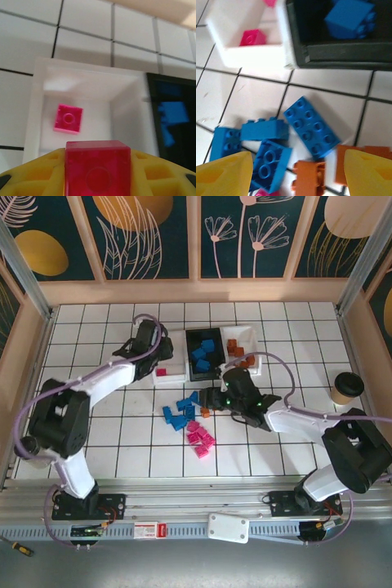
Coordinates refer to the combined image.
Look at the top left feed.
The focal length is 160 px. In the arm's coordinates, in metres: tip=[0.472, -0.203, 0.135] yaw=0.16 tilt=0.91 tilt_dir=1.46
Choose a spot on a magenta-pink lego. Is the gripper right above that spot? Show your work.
Magenta-pink lego: at (97, 157)
Spot straight below the gripper: (93, 157)
Error right in the image ≈ -0.009 m, ignoring height (the point only appears right of the landing spot because of the viewpoint)
Error up in the image ≈ -0.002 m
Image right, in the arm's axes = (cos(yaw), sin(yaw)) = (cos(0.16), sin(0.16)) = (0.987, 0.159)
Image up, in the arm's axes = (-sin(yaw), cos(yaw)) = (-0.159, 0.987)
Move = error right × image right + error up × image up = -0.009 × (0.987, 0.159) + (-0.002) × (-0.159, 0.987) = (-0.009, -0.003) m
Target = tip + move = (0.472, -0.203) + (-0.009, -0.003) = (0.463, -0.206) m
Distance to move = √((-0.009)² + (-0.003)²) = 0.009 m
Lined up (within 0.02 m)? 0.009 < 0.02, so yes
